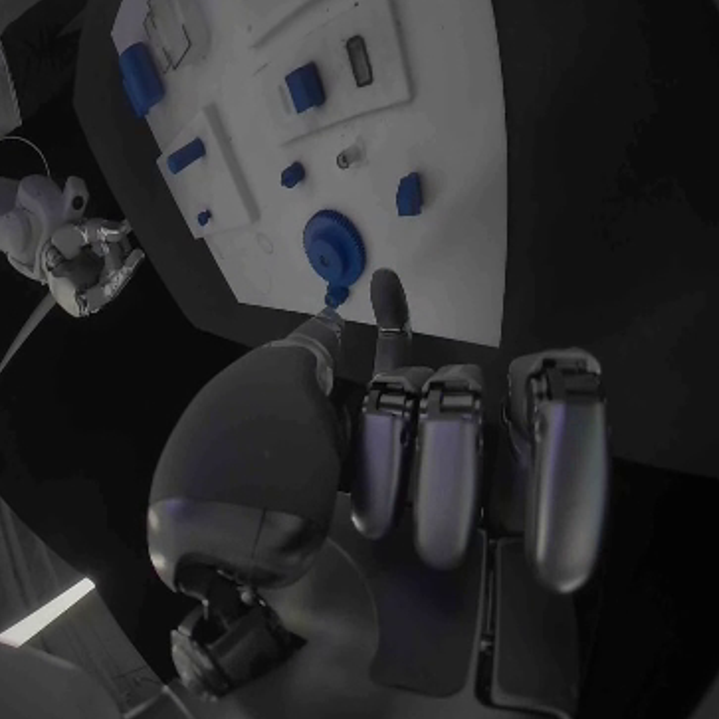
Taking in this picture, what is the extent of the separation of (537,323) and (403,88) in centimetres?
16.3

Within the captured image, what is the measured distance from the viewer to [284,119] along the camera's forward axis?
16.5cm

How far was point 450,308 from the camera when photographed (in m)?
0.217

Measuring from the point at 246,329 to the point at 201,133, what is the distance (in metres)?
0.322

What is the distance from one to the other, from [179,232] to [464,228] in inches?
18.13

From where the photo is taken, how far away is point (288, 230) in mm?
258

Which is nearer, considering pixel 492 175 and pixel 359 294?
pixel 492 175

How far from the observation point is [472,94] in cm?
11.0

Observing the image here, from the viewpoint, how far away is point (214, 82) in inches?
6.62

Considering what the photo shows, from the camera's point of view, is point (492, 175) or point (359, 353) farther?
point (359, 353)

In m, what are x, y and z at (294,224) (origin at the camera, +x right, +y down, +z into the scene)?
(-0.064, -0.106, 0.248)

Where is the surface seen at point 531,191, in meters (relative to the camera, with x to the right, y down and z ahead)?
(0.104, -0.079, 0.131)

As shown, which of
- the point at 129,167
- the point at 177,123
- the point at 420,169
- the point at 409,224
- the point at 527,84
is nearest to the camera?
the point at 527,84

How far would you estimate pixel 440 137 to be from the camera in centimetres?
13.6

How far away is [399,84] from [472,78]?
1.59 inches

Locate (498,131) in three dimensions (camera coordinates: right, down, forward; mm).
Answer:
(78, -98, 117)

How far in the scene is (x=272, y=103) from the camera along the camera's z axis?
0.158m

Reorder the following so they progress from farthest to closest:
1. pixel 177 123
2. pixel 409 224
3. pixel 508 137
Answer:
pixel 177 123 → pixel 409 224 → pixel 508 137

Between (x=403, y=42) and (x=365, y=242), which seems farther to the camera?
(x=365, y=242)

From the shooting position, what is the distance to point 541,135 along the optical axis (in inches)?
4.28

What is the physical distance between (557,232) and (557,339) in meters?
0.074

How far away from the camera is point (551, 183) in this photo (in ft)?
0.399

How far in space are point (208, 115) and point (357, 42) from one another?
16.3 cm
